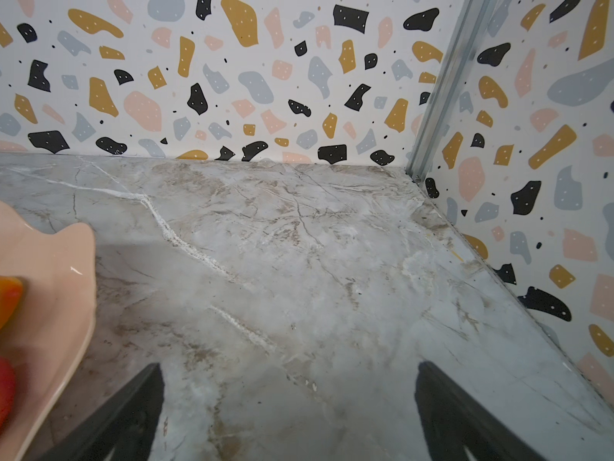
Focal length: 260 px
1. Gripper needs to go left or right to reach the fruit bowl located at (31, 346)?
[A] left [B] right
A
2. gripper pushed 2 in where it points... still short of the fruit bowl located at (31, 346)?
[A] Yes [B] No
A
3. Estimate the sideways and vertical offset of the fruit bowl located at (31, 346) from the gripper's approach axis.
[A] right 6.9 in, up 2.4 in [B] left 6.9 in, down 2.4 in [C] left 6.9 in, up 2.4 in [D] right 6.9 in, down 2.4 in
B
